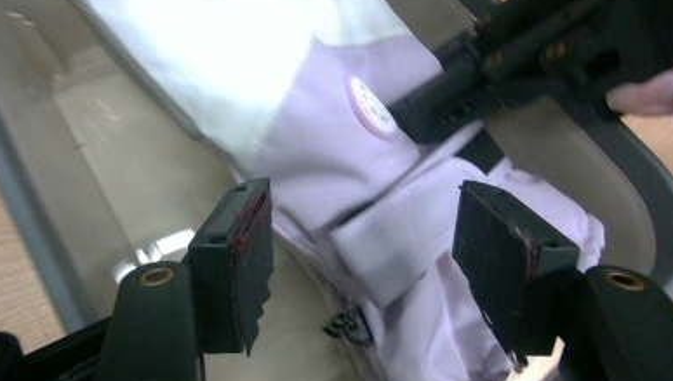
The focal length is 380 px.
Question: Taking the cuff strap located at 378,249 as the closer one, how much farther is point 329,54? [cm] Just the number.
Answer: 2.1

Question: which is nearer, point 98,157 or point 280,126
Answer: point 280,126

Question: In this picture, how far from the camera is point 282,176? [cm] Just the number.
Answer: 13.3

